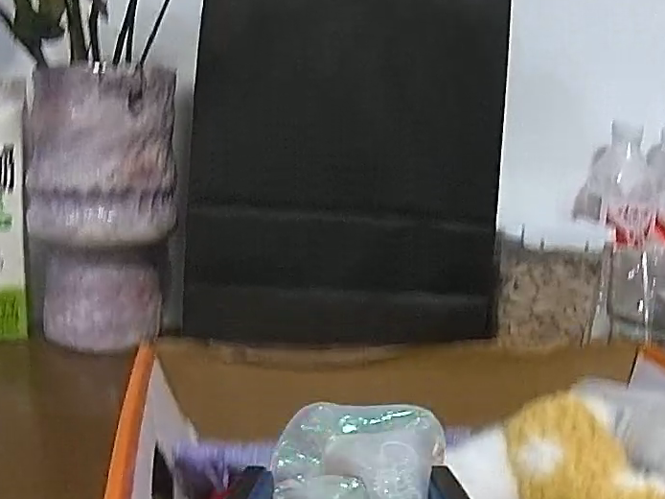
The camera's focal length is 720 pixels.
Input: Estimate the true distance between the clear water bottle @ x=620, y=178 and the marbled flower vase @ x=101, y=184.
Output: 47.7 centimetres or so.
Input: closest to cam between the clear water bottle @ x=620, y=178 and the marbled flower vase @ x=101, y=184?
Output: That's the marbled flower vase.
